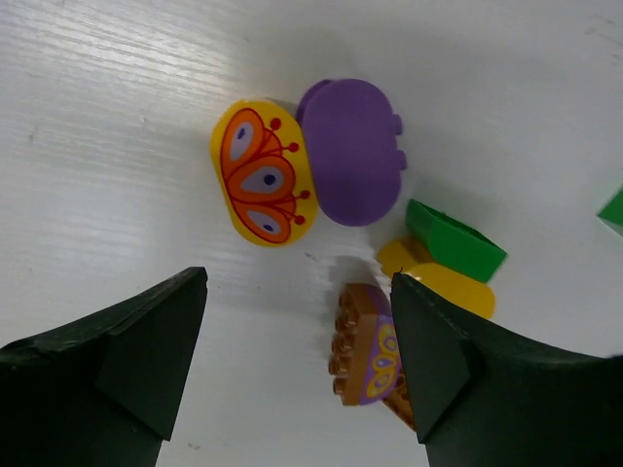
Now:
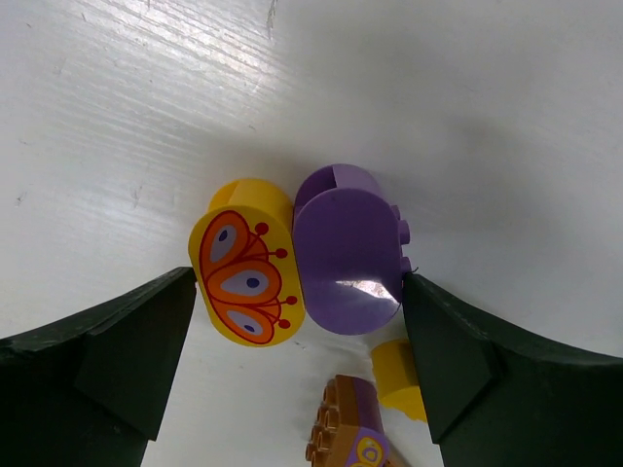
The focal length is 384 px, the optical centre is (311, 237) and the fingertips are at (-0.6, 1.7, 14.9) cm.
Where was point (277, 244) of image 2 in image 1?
[290, 138]
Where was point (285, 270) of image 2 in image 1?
[298, 164]
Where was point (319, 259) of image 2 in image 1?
[328, 150]
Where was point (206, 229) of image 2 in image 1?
[226, 128]
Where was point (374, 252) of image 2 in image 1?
[374, 141]
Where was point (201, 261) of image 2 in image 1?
[222, 161]
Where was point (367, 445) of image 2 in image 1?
[387, 333]
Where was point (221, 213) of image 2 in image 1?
[238, 111]
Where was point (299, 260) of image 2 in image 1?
[309, 153]
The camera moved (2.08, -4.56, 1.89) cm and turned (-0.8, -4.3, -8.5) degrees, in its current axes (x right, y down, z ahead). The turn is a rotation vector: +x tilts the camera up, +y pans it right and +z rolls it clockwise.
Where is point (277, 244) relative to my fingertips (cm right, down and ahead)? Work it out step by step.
Match in image 1: (290, 138)
Lens distortion: small
Without the rotation = (290, 138) rotated by (0.8, 4.3, 8.5) degrees = (334, 132)
Parallax in y = 132 − 244 = -112 px
Pixels from centre = 132 − 237 = -105 px
Depth = (focal length × move down − pixels from centre × move ahead) ÷ parallax = (384 × (-4.56) − (-105) × 1.89) ÷ (-112) = (-1751.04 − (-198.45)) ÷ (-112) = -1552.59 ÷ (-112) = 13.9 cm
Right of the camera = (x − centre x) × depth ÷ focal length = (277 − 311) × 13.9 ÷ 384 = -1.2 cm
Down from the camera = (y − centre y) × depth ÷ focal length = (244 − 237) × 13.9 ÷ 384 = 0.3 cm
From the fingertips = (right, down, depth) − fingertips = (-1.2, 0.3, 13.9) − (-0.6, 1.7, 14.9) = (-0.6, -1.4, -1.0) cm
Between the fingers? maybe
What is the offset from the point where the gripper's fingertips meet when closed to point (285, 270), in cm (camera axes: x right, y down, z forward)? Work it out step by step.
Match in image 1: (298, 164)
Lens distortion: small
Without the rotation = (298, 164) rotated by (0.8, 4.3, 8.5) degrees = (338, 159)
Parallax in y = 159 − 270 = -111 px
Pixels from centre = 159 − 237 = -78 px
Depth = (focal length × move down − pixels from centre × move ahead) ÷ parallax = (384 × (-4.56) − (-78) × 1.89) ÷ (-111) = (-1751.04 − (-147.42)) ÷ (-111) = -1603.62 ÷ (-111) = 14.4 cm
Right of the camera = (x − centre x) × depth ÷ focal length = (285 − 311) × 14.4 ÷ 384 = -1.0 cm
Down from the camera = (y − centre y) × depth ÷ focal length = (270 − 237) × 14.4 ÷ 384 = 1.2 cm
From the fingertips = (right, down, depth) − fingertips = (-1.0, 1.2, 14.4) − (-0.6, 1.7, 14.9) = (-0.4, -0.5, -0.5) cm
Between the fingers? yes
